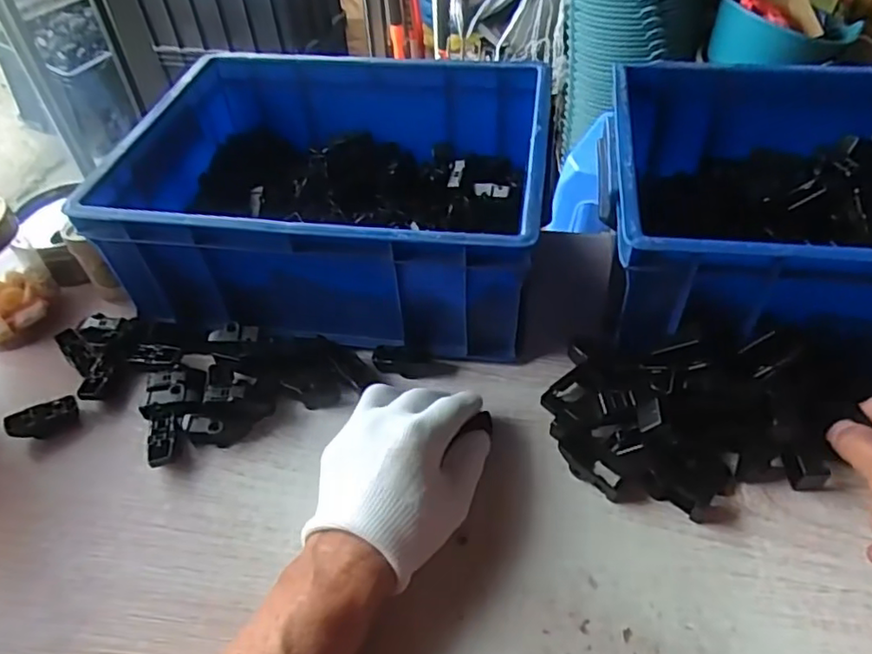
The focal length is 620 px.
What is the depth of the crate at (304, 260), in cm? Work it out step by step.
Opposite edges: (65, 205), (539, 238)
True size ≈ 42.2 cm
Size in pixels = √((539 - 65)² + (238 - 205)²) = 475 px
Distance from the camera = focal length · true size / size in pixels = 620 · 42.2 / 475 = 55.1 cm
